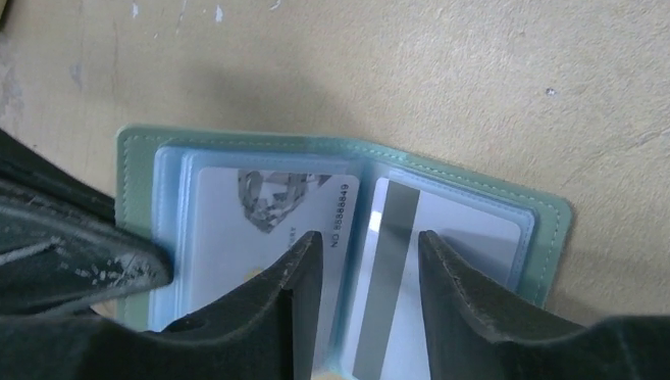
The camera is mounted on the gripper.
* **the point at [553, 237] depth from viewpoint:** 5.1 in
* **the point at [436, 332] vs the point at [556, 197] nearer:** The point at [436, 332]
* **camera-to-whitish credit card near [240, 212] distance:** 5.7 in
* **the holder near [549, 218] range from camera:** 5.1 in
